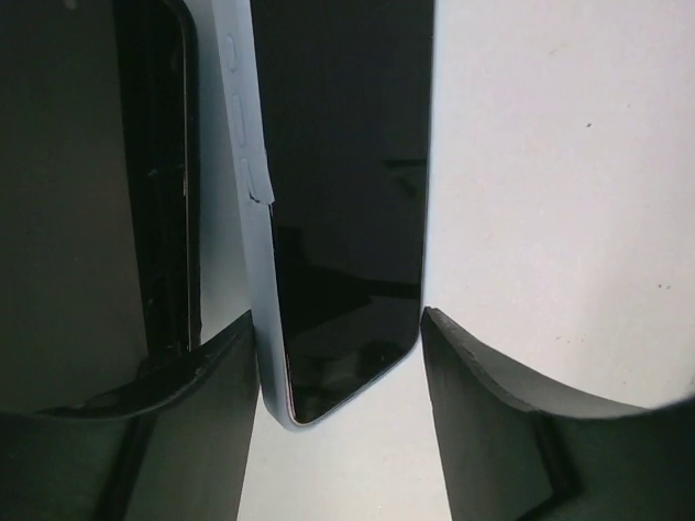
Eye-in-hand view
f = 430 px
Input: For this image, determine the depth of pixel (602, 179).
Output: ~18.8 centimeters.
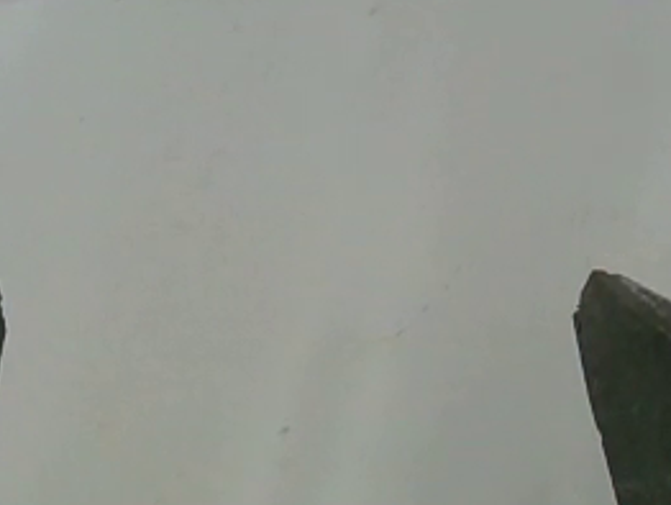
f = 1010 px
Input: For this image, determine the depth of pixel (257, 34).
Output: ~68.1 centimeters.
